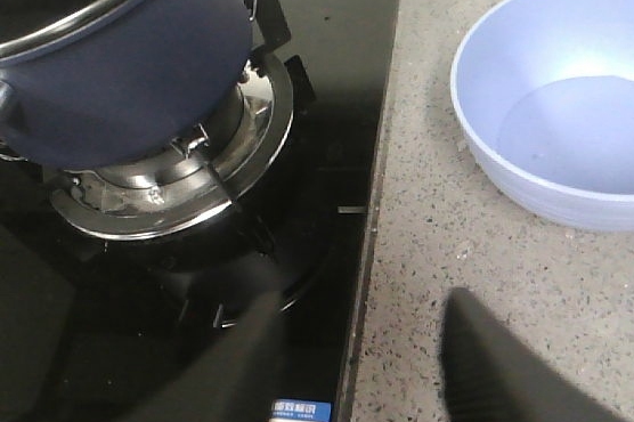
Which direction, left or right, would a camera pan that heads away from the pot at (126,25)?
right
Between saying the pot at (126,25) is on the photo's right and saying it is on the photo's left, which is the mistake, the first or the second?
the first
